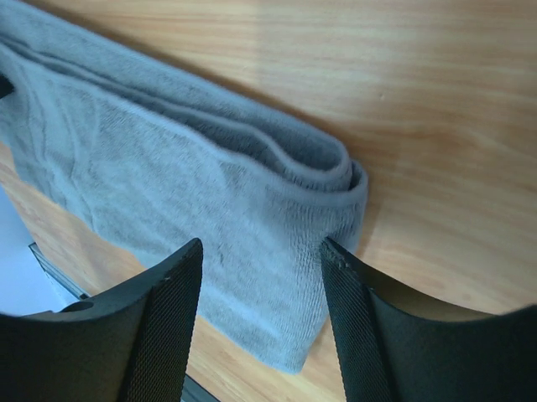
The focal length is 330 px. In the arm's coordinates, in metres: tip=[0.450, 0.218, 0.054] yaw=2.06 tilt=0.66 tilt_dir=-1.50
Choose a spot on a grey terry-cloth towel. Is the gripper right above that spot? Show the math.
Grey terry-cloth towel: at (159, 157)
Going straight down, the gripper lands at: (280, 227)
Offset right in the picture ~ -0.086 m
Offset up in the picture ~ 0.012 m
Picture right, in the arm's axes = (cos(yaw), sin(yaw)) = (cos(2.06), sin(2.06)) = (-0.470, 0.883)
Picture up, in the arm's axes = (-sin(yaw), cos(yaw)) = (-0.883, -0.470)
Move = offset right * picture right + offset up * picture up = -0.086 * (-0.470, 0.883) + 0.012 * (-0.883, -0.470) = (0.030, -0.082) m
Goal = tip + move = (0.450, 0.218) + (0.030, -0.082) = (0.480, 0.136) m
Length of the move = sqrt(0.030**2 + (-0.082)**2) = 0.087 m
Lined up (within 0.02 m)? 0.087 >= 0.02, so no
